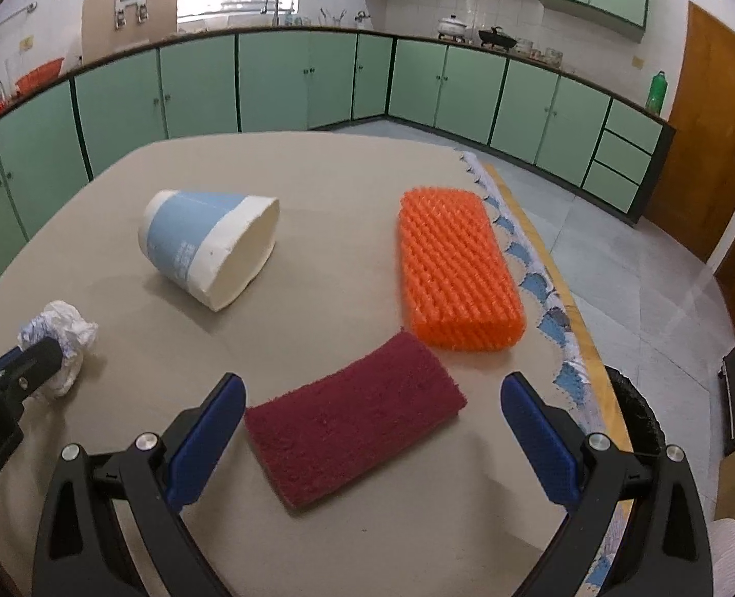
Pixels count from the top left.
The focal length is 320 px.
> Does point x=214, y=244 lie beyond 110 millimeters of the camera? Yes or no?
yes
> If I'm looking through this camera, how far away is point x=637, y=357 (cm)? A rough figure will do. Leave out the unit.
76
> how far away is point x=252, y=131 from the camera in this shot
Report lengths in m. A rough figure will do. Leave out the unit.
1.53
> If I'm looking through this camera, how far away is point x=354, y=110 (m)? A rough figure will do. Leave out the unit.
2.02
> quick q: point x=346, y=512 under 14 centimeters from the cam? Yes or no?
yes
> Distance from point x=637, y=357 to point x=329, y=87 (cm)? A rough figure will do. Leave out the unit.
220
